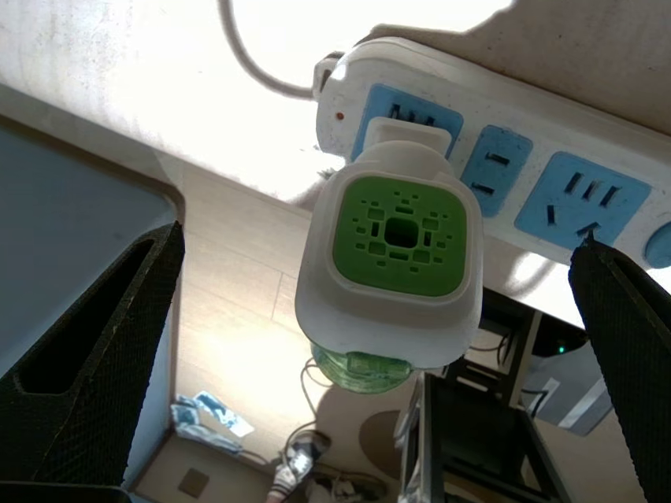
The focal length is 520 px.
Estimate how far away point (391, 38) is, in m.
0.191
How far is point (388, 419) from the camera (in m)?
1.622
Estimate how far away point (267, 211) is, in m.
1.283
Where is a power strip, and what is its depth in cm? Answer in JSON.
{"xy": [569, 171], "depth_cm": 18.0}
